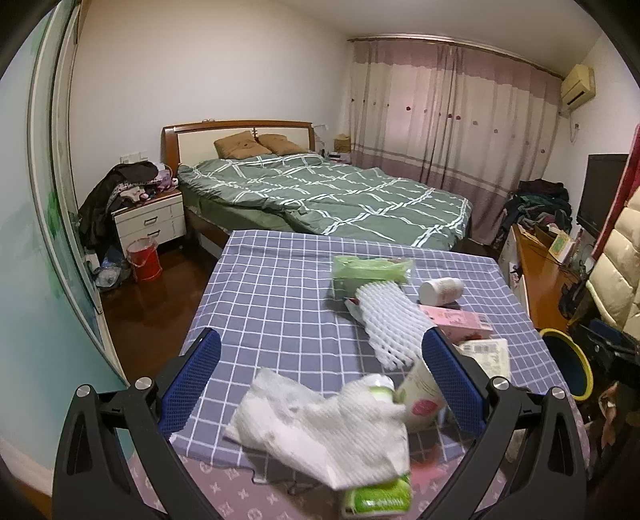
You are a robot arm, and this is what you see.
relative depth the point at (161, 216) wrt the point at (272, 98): -0.70 m
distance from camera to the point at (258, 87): 2.07 m
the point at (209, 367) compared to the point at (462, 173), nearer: the point at (209, 367)
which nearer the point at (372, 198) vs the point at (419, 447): the point at (419, 447)
